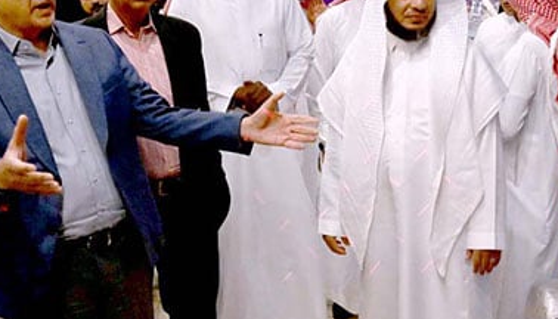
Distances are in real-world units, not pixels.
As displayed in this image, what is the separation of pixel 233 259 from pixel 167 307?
49 cm

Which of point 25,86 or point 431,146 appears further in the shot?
point 431,146

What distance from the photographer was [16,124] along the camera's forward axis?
1.78 meters

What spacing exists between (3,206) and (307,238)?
1696mm

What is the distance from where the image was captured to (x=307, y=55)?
3.39 meters

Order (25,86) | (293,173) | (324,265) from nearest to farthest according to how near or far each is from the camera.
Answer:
(25,86) → (293,173) → (324,265)

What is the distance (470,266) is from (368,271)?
1.18 ft

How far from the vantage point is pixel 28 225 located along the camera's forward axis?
6.42ft

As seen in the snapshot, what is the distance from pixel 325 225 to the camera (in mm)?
2578

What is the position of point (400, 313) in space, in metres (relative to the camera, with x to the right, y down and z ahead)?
(0.41, 0.52, 2.46)

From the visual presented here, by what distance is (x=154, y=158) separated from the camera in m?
2.65

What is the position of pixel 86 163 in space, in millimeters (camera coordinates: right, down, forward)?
(-540, 10, 2037)

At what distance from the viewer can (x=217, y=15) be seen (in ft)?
10.6

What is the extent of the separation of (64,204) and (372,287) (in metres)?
1.12

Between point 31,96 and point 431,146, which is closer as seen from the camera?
point 31,96

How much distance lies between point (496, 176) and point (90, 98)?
1298 millimetres

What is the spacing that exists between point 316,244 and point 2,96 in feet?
5.78

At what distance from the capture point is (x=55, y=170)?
1.95 metres

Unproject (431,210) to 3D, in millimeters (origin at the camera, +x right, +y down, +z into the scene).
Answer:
(504, 168, 2389)

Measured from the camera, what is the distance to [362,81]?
250 centimetres

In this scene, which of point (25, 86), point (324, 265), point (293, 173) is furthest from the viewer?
point (324, 265)

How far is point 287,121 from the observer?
2196 millimetres

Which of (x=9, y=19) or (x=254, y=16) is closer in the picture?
(x=9, y=19)
